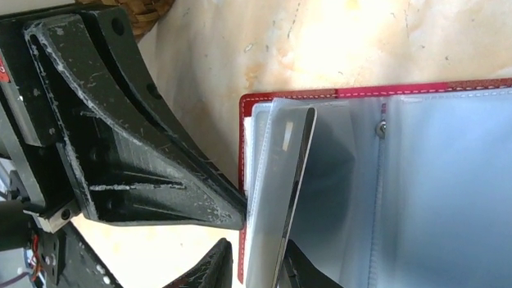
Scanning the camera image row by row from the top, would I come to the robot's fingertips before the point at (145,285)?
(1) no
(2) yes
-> 2
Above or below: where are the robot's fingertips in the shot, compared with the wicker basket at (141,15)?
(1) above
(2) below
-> 2
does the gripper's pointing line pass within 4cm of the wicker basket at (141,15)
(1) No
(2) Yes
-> 1
